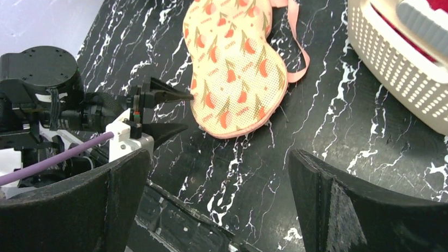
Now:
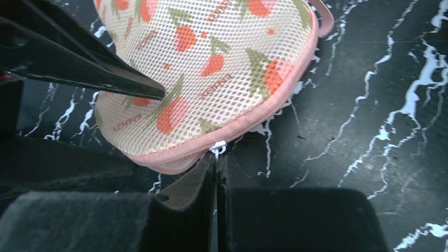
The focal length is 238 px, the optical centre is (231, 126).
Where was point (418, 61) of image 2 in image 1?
[340, 70]
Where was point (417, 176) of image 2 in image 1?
[350, 128]
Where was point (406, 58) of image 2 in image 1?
[334, 71]
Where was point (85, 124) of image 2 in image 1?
hidden
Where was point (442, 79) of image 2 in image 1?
[353, 78]
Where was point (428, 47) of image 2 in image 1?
[343, 63]
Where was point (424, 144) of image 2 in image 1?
[351, 111]
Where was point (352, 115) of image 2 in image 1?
[312, 105]
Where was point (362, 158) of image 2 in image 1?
[322, 125]
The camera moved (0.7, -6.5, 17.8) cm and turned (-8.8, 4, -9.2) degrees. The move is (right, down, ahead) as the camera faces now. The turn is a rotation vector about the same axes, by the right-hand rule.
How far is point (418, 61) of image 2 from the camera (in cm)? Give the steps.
In image 1: (340, 70)
Lens distortion: small
Corrected for the turn = (340, 70) rotated by (8.8, -4, 9.2) degrees = (335, 50)
Shift in x = 335 - 418 = -83 px
Pixels from centre = 335 - 231 = 104 px
Depth = (focal length * move right - pixels from centre * move ahead) / shift = (238 * 0.7 - 104 * 17.8) / (-83) = (166.6 - 1851.2) / (-83) = -1684.6 / (-83) = 20.3 cm
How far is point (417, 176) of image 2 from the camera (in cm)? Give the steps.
In image 1: (350, 128)
Lens distortion: small
Corrected for the turn = (350, 128) rotated by (8.8, -4, 9.2) degrees = (332, 109)
Shift in x = 332 - 417 = -85 px
Pixels from centre = 332 - 231 = 101 px
Depth = (focal length * move right - pixels from centre * move ahead) / shift = (238 * 0.7 - 101 * 17.8) / (-85) = (166.6 - 1797.8) / (-85) = -1631.2 / (-85) = 19.2 cm
